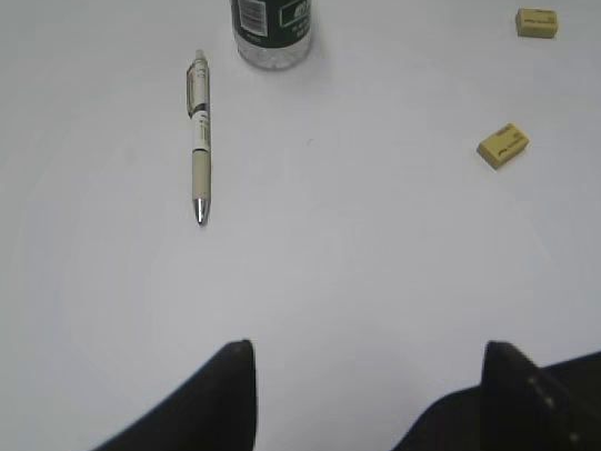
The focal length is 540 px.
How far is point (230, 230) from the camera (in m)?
0.363
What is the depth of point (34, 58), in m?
0.408
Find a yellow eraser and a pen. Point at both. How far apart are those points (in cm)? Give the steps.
Yellow eraser: pixel (502, 146), depth ≈ 40.3 cm
Pen: pixel (198, 73), depth ≈ 40.8 cm
Gap across the image ≈ 23.1 cm
Depth gap = 40.8 - 40.3 = 0.5 cm
Distance = √(gap across the image² + depth gap²) = √(23.1² + 0.5²) = 23.1 cm
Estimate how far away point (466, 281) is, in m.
0.364
